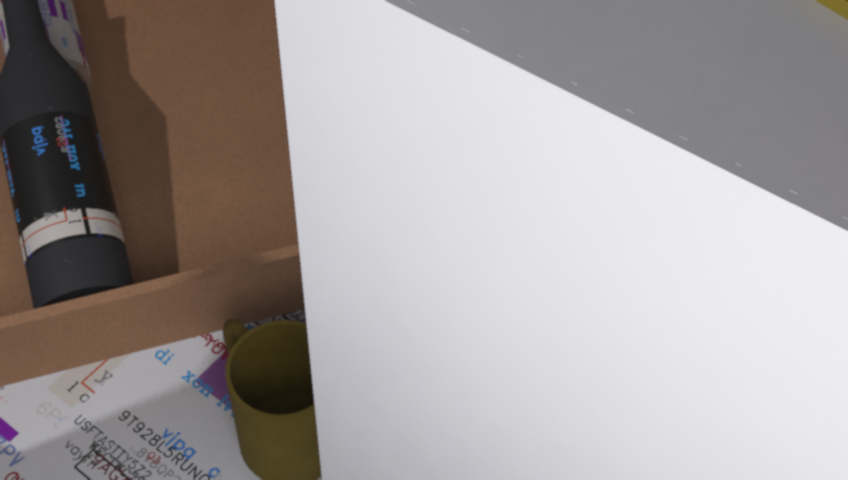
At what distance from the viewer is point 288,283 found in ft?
3.536

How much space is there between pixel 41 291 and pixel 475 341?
1.901ft

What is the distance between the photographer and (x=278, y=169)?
119.0cm

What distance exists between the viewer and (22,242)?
106.4 centimetres

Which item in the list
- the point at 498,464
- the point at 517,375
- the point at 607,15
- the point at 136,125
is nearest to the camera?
the point at 607,15

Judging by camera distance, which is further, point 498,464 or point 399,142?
point 498,464

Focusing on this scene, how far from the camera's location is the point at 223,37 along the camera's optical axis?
1.277 m

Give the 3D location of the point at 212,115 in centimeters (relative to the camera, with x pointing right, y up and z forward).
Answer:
(-18.3, 10.8, 122.3)

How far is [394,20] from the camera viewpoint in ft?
1.412

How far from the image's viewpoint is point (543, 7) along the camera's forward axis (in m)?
0.426

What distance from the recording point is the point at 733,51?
0.417 metres

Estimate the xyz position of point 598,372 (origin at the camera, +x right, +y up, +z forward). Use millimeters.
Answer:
(62, -47, 506)

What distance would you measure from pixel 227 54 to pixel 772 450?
875mm

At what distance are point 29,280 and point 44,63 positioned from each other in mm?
177

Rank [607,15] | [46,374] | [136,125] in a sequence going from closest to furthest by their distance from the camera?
[607,15], [46,374], [136,125]

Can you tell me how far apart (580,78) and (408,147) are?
0.084 metres

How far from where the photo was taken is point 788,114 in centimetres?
40.3

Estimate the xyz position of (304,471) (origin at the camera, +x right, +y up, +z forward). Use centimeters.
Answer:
(-8.5, -16.5, 100.9)

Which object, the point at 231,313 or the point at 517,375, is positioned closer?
the point at 517,375

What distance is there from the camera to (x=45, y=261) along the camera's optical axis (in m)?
1.041

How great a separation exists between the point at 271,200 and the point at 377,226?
655mm

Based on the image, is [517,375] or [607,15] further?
[517,375]

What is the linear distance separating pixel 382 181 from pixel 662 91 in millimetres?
127
